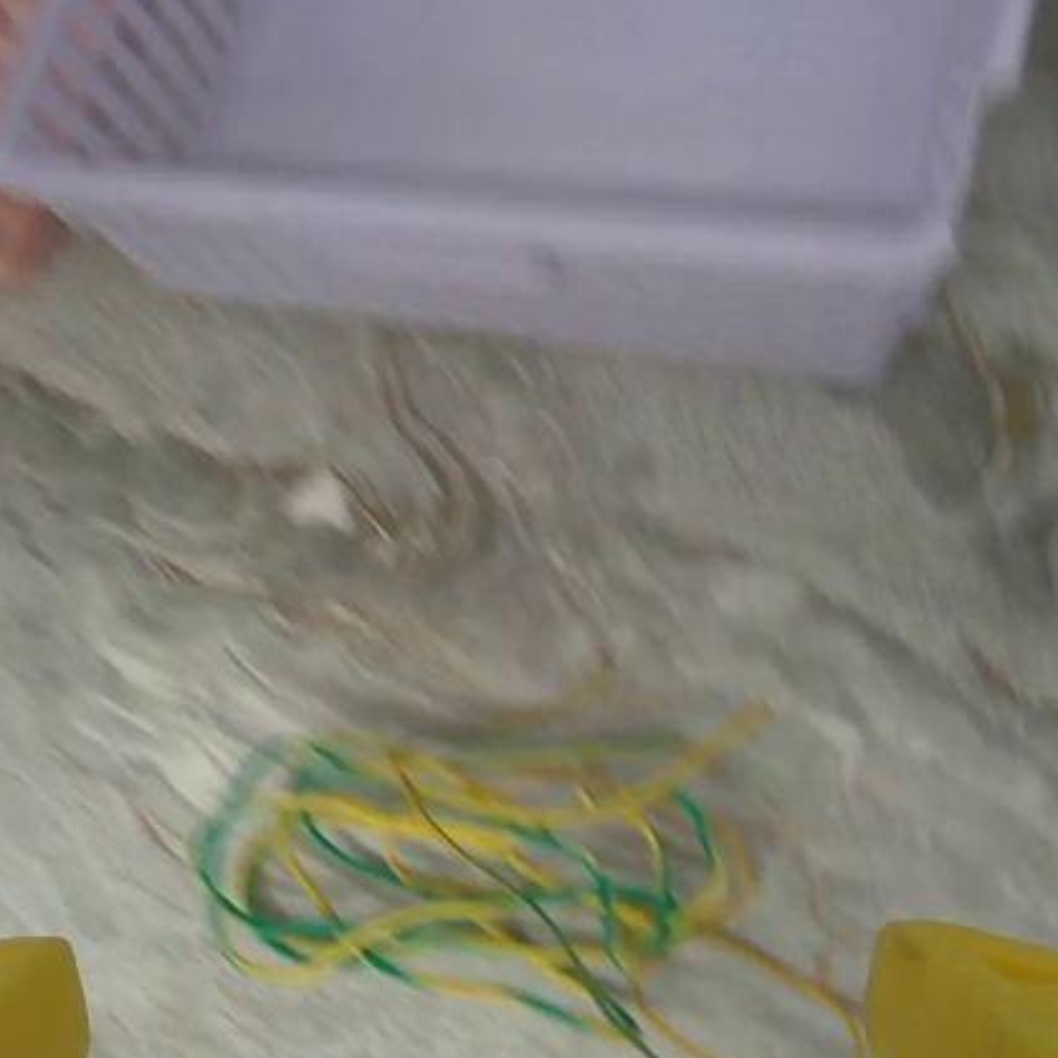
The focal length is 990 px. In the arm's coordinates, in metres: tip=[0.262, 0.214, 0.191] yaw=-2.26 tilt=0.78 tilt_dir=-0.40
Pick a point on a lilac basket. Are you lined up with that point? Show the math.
Lilac basket: at (722, 178)
Spot straight below the gripper: (658, 934)
Gap right in the picture ≈ 0.037 m
Gap up in the picture ≈ 0.217 m
Picture right, in the arm's axes = (cos(yaw), sin(yaw)) = (cos(-2.26), sin(-2.26)) = (-0.636, -0.772)
Picture up, in the arm's axes = (-sin(yaw), cos(yaw)) = (0.772, -0.636)
Move = gap right × picture right + gap up × picture up = 0.037 × (-0.636, -0.772) + 0.217 × (0.772, -0.636) = (0.144, -0.167) m
Target = tip + move = (0.262, 0.214) + (0.144, -0.167) = (0.406, 0.047) m
Length of the move = √(0.144² + (-0.167)²) = 0.221 m
Lined up (within 0.02 m)? 0.221 ≥ 0.02, so no
